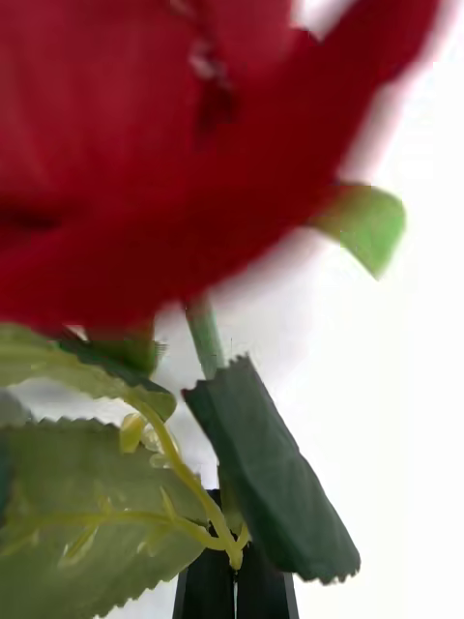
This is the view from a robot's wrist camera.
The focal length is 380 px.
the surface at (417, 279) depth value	0.11m
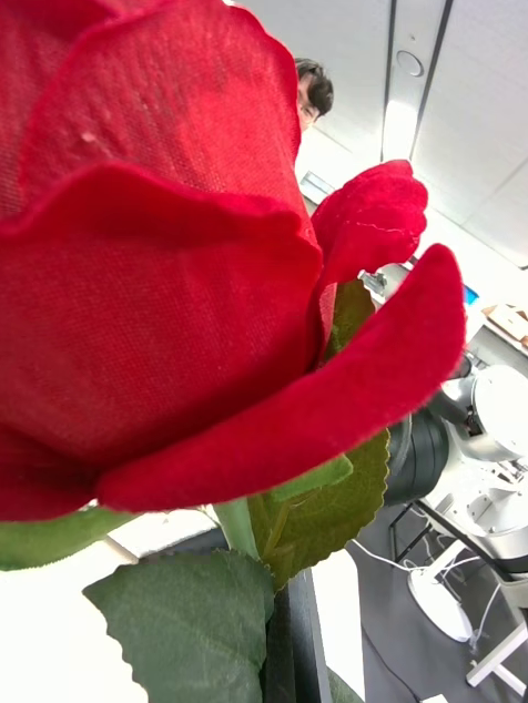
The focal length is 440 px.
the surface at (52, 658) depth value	0.40m
